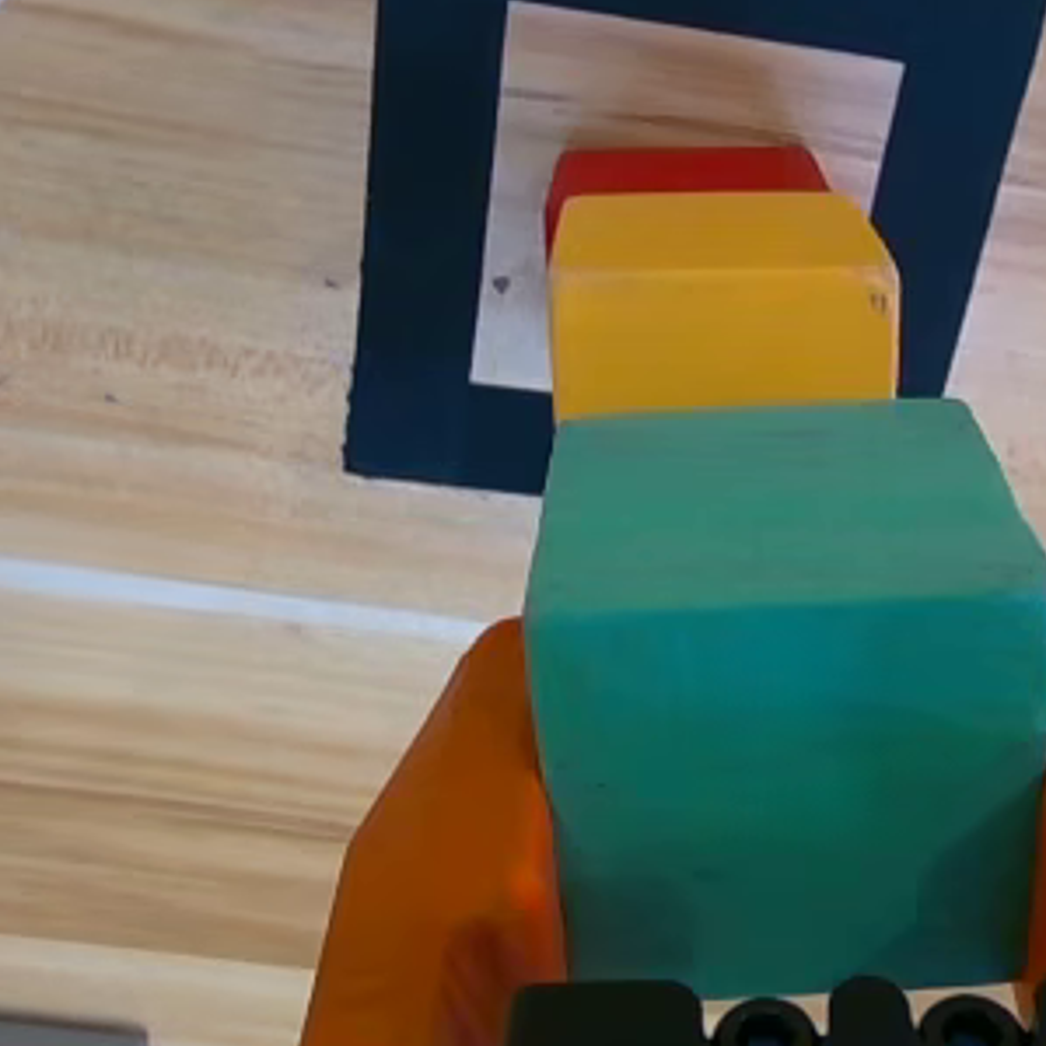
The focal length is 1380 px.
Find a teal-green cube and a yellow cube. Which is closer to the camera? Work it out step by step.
Teal-green cube: pixel (788, 606), depth ~ 10.6 cm
Yellow cube: pixel (697, 302), depth ~ 15.0 cm
Depths: 10.6 < 15.0
Answer: teal-green cube
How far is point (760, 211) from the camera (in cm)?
17.0
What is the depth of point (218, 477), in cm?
24.5
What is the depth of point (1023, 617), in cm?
10.7
